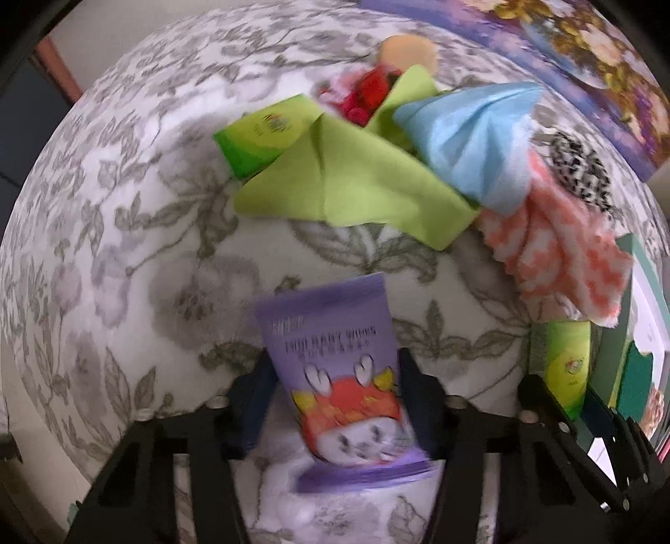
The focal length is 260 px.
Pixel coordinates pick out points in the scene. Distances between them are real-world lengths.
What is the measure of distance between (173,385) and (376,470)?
0.371 feet

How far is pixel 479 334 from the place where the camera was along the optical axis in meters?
0.122

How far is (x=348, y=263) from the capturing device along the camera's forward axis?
0.423 ft

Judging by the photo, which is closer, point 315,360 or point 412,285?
point 315,360

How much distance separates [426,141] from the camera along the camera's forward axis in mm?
95

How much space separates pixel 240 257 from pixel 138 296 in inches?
2.92

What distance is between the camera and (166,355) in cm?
11.9

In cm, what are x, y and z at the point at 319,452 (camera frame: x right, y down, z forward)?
(-0.6, 6.6, 8.8)

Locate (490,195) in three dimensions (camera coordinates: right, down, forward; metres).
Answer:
(0.071, -0.042, 0.096)

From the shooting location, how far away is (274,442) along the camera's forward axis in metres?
0.111

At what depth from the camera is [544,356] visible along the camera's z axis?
0.347 ft

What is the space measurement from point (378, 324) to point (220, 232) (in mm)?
99

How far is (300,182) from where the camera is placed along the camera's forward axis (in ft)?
0.388

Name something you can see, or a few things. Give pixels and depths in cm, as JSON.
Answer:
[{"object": "lime cloth", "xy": [351, 188], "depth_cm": 11.8}, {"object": "purple baby wipes pack", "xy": [341, 376], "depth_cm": 9.2}]

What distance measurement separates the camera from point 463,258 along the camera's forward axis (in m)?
0.130

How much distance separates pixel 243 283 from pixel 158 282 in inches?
2.26

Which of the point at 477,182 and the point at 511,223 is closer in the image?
the point at 477,182
